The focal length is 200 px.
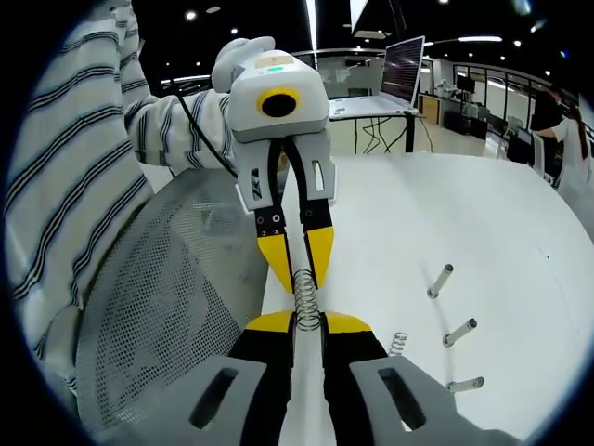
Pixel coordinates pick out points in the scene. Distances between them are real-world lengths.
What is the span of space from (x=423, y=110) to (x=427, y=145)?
2.316 meters

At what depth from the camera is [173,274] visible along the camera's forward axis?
0.195 metres

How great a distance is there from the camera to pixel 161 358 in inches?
5.00

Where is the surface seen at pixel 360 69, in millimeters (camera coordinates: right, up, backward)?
(1575, 4470, -4073)

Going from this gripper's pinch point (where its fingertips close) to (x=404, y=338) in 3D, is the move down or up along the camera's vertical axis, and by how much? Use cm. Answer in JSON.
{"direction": "down", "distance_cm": 6.4}

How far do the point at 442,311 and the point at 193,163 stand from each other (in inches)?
15.81

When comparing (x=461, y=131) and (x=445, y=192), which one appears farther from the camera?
(x=461, y=131)

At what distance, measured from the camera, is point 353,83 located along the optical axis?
14.433ft

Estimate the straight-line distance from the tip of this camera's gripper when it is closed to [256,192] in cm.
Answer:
10.2

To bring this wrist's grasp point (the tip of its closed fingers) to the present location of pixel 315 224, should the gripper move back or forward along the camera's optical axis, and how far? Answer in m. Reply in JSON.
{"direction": "forward", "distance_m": 0.023}

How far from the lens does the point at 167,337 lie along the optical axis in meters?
0.148

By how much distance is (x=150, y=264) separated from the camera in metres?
0.170

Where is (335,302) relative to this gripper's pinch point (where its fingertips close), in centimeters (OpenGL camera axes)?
(3.5, -3.3, -10.9)

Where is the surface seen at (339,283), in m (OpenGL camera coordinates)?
(0.046, -0.076, -0.254)

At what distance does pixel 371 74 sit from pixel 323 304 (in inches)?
239.92

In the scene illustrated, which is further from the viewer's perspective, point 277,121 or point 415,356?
point 415,356

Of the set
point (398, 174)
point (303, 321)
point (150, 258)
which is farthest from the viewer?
point (398, 174)

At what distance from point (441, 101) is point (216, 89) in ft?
17.119

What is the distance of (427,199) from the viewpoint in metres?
0.360

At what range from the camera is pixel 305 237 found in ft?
0.488

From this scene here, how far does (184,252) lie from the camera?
225 mm

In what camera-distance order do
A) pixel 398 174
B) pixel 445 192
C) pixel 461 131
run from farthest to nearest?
1. pixel 461 131
2. pixel 398 174
3. pixel 445 192

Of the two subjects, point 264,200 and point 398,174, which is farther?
point 398,174

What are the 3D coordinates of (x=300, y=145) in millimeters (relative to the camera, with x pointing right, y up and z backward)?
(-4, 69, -155)

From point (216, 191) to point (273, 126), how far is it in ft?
0.672

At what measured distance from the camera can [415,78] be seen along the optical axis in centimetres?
35.8

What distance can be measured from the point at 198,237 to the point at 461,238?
430 millimetres
